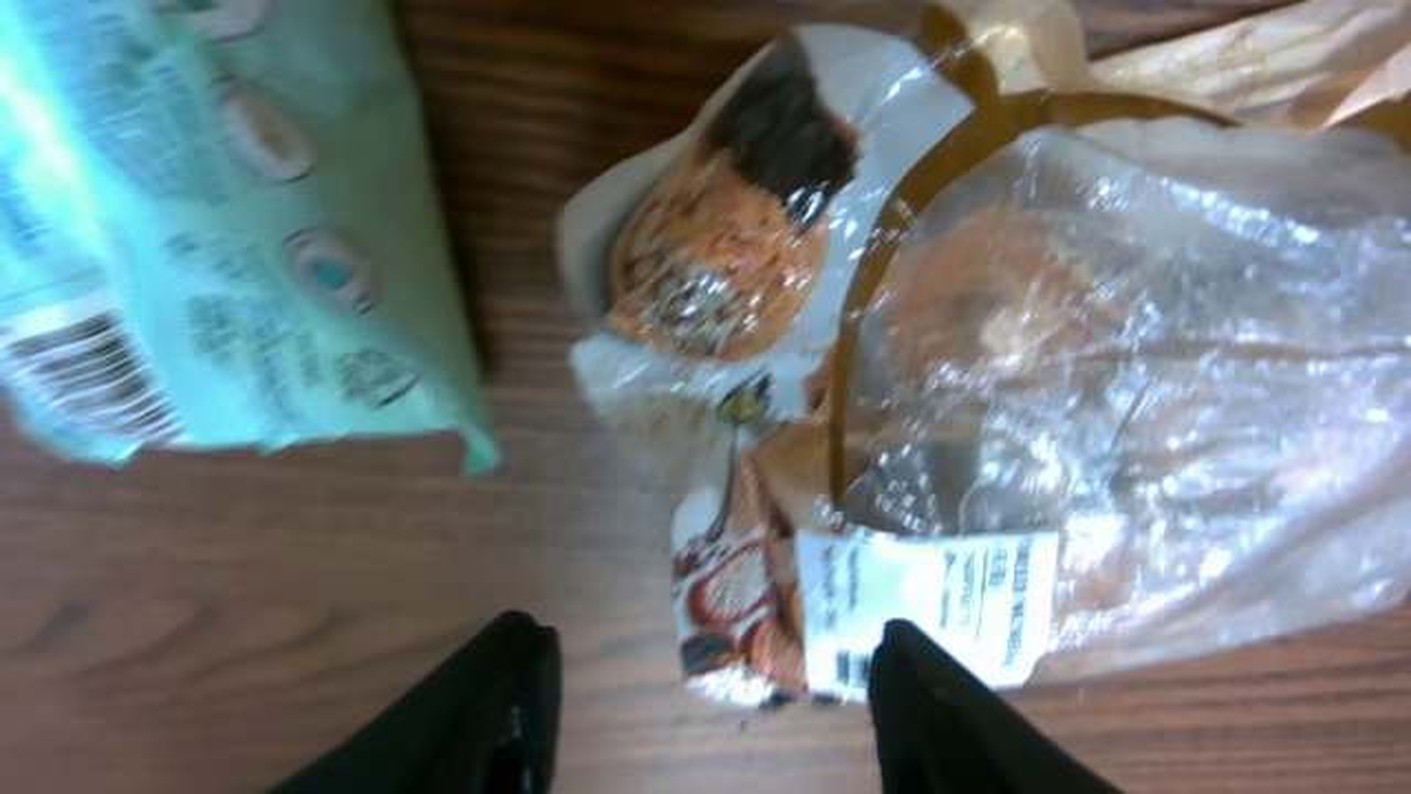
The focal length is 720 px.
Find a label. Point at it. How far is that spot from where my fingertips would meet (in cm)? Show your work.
Where the fingertips would meet: pixel (701, 652), depth ≈ 9.5 cm
Label: pixel (938, 607), depth ≈ 11.4 cm
Ahead = object depth - fingertip depth = 11.4 - 9.5 = 1.9 cm
Right of the fingertips ≈ 3.8 cm
Down from the fingertips ≈ -0.1 cm
Distance = sqrt(ahead^2 + right^2 + down^2) = sqrt(1.9^2 + 3.8^2 + (-0.1)^2) = 4.2 cm
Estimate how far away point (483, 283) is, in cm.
12.2
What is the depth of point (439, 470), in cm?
14.4
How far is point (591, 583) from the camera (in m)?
0.161
